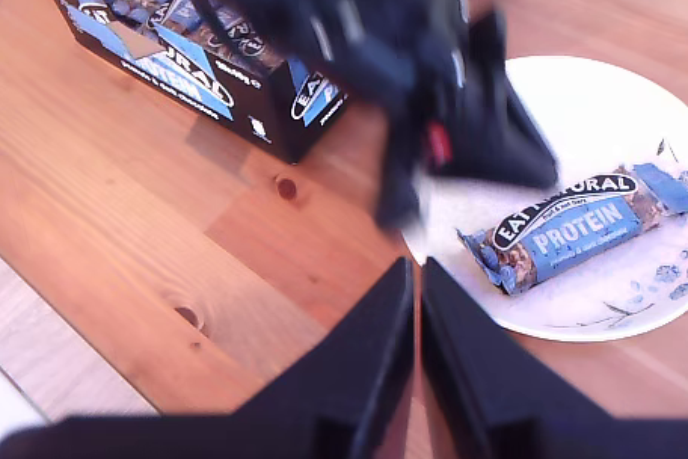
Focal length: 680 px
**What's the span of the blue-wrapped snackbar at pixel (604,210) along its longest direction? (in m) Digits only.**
0.131

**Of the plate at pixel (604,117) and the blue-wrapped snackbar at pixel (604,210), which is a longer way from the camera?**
plate

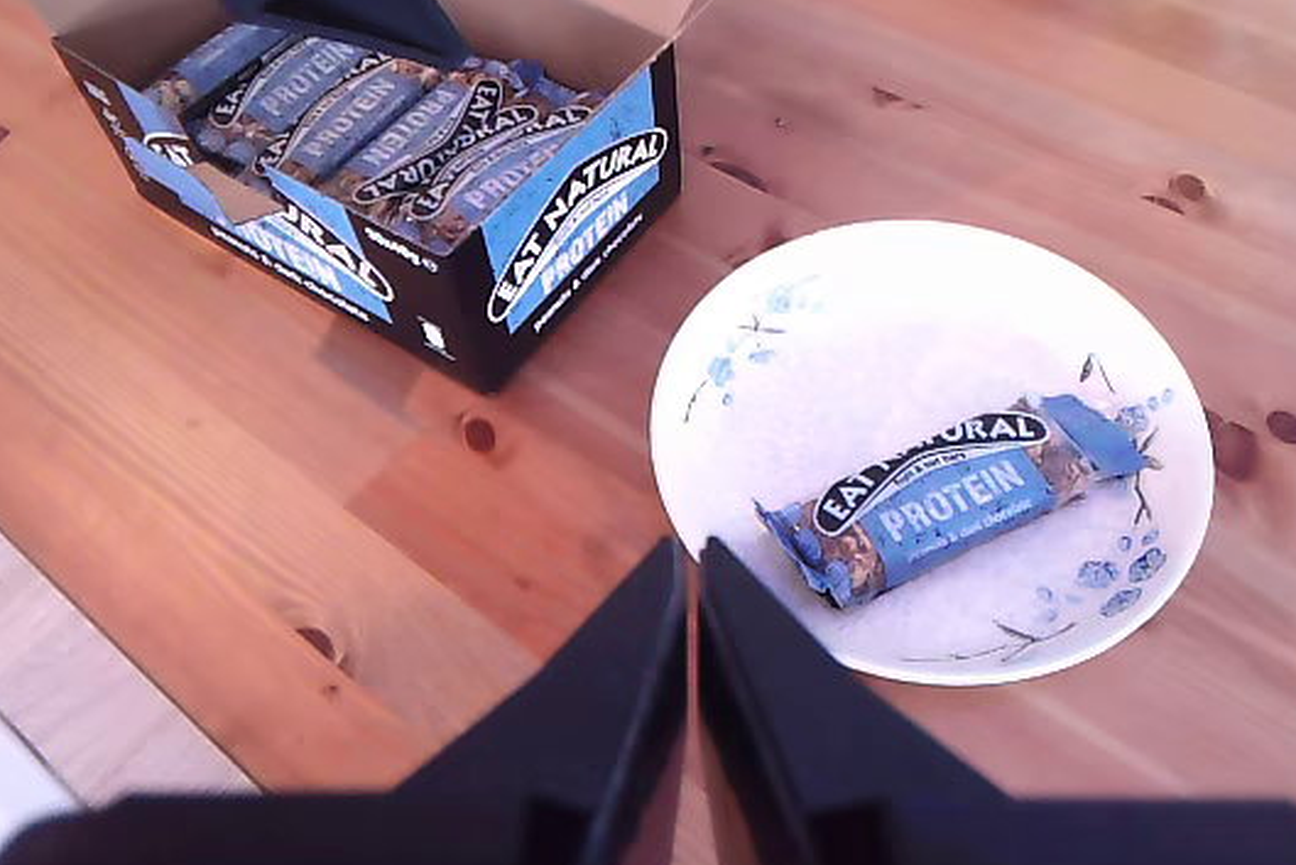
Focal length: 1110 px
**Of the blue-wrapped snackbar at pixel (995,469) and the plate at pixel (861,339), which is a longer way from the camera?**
plate

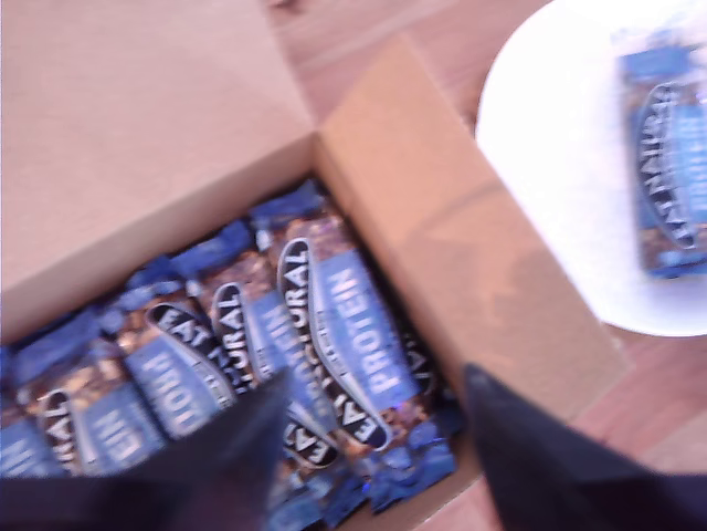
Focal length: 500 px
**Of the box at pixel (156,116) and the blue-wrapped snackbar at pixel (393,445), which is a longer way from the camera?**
blue-wrapped snackbar

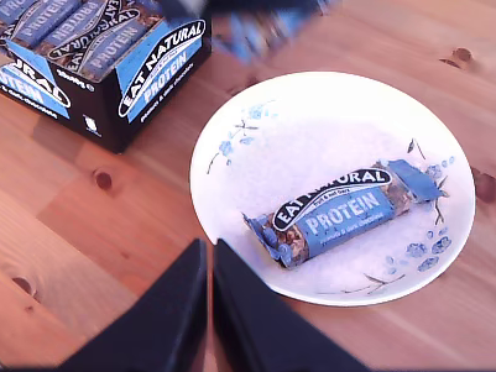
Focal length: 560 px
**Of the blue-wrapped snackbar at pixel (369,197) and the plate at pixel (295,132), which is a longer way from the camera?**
plate

